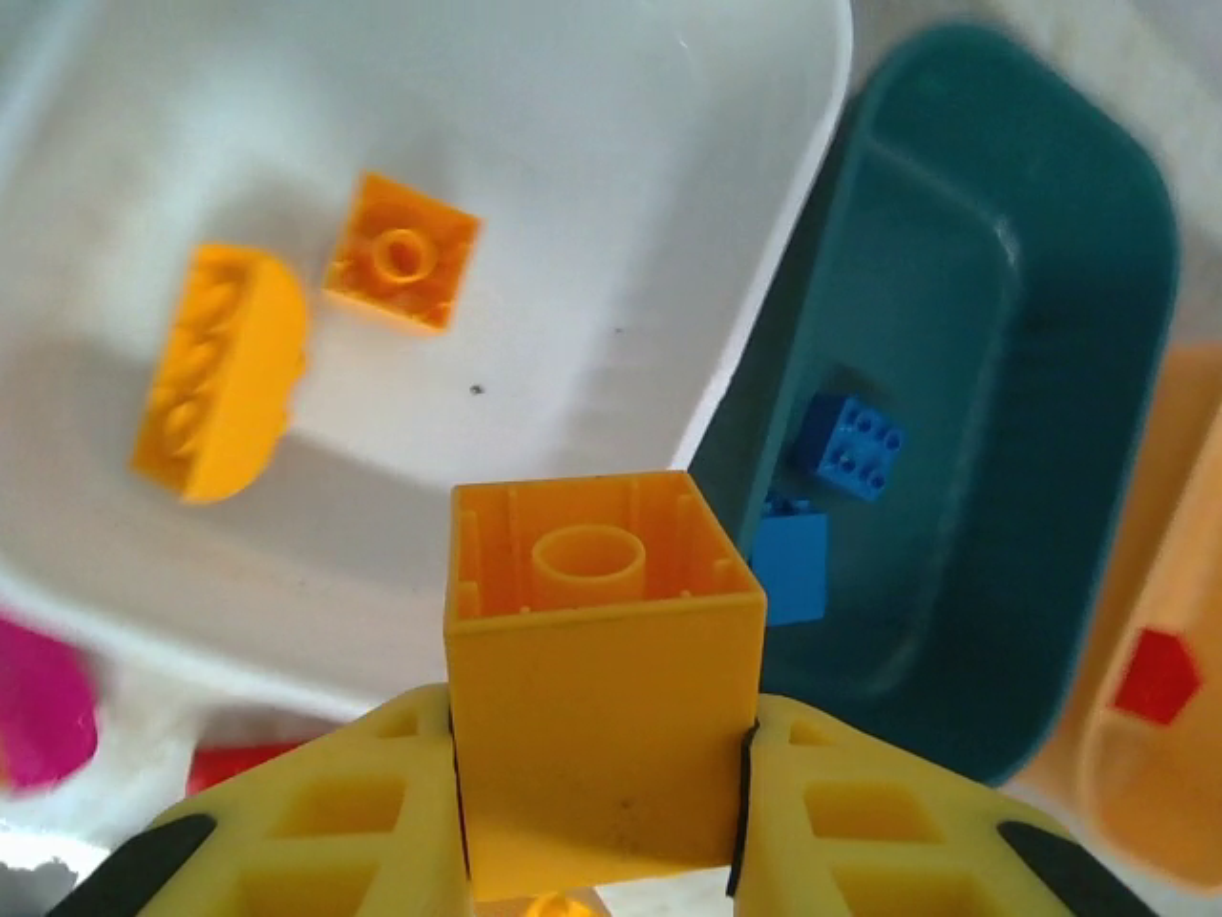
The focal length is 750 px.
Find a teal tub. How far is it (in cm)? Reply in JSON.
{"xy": [974, 281], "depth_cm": 32.3}
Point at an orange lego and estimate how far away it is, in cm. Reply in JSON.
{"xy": [405, 247], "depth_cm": 19.1}
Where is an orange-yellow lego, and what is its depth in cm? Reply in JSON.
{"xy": [214, 425], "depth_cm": 18.1}
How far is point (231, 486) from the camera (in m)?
0.19
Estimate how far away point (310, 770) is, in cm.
7.0
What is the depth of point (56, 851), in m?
0.21
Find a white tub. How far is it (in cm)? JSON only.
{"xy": [634, 144], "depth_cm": 25.4}
